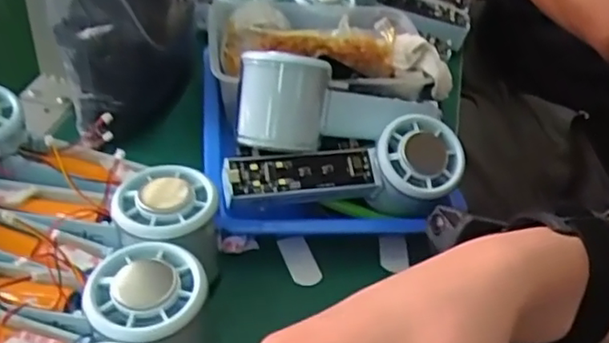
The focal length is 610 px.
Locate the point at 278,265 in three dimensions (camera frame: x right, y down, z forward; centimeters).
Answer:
(-1.7, 6.0, 39.3)

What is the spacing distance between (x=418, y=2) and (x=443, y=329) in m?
0.46

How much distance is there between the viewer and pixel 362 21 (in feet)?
1.68

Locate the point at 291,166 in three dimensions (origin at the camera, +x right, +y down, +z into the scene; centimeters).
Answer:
(-0.8, -0.3, 38.6)

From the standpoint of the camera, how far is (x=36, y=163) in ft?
1.24

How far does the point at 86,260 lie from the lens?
34.1 cm

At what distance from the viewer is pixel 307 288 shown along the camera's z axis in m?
0.38

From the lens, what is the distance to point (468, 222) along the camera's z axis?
30.2 centimetres

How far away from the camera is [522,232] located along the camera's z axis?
26.3cm

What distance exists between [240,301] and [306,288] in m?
0.04

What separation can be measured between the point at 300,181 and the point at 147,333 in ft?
0.46

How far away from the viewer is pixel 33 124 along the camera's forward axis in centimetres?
48.3

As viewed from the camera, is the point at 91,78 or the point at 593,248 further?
the point at 91,78

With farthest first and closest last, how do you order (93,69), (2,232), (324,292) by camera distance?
1. (93,69)
2. (324,292)
3. (2,232)

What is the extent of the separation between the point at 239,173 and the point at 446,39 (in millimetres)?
287

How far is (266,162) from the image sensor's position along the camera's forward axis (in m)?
0.38

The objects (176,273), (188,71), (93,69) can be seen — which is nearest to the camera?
(176,273)

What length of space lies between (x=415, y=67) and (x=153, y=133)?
8.16 inches

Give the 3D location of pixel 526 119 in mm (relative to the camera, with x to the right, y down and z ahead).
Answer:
(286, -67, 792)

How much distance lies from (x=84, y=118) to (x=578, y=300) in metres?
0.35

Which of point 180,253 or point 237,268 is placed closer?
point 180,253

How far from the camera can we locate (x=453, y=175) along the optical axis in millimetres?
387

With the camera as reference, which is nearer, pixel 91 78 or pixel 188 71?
pixel 91 78
